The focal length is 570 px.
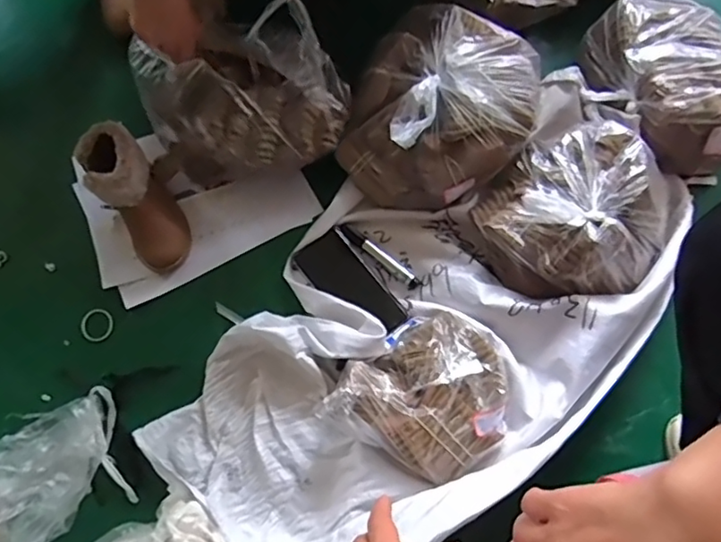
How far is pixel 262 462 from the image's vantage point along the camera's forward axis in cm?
71.6

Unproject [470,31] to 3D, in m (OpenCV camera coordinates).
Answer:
(0.147, -0.322, 0.772)

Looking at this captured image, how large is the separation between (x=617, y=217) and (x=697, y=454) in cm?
44.1

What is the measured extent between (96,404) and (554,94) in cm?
73.5

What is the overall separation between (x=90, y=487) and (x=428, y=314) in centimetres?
47.6

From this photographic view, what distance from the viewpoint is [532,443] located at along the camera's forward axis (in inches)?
26.16

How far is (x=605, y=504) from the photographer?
0.33m

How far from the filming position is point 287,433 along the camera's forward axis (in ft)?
2.38

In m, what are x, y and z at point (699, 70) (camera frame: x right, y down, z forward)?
(0.439, -0.260, 0.739)

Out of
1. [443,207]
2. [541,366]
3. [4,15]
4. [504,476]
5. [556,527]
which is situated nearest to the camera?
[556,527]

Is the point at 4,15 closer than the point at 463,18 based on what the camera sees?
No

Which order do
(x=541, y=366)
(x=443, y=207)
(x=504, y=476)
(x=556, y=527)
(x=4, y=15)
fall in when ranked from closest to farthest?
(x=556, y=527) < (x=504, y=476) < (x=541, y=366) < (x=443, y=207) < (x=4, y=15)

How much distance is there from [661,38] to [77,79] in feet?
2.87

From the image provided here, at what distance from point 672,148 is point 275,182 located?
550mm

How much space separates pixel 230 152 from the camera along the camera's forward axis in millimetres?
757

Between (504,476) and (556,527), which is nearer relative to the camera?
(556,527)

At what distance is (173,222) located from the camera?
796 millimetres

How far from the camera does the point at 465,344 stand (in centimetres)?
68.4

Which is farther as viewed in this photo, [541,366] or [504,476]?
[541,366]

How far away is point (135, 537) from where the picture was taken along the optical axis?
67.1 centimetres

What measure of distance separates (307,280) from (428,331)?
0.587ft

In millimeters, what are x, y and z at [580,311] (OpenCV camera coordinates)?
(269, 50, 702)

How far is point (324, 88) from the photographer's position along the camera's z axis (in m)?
0.76
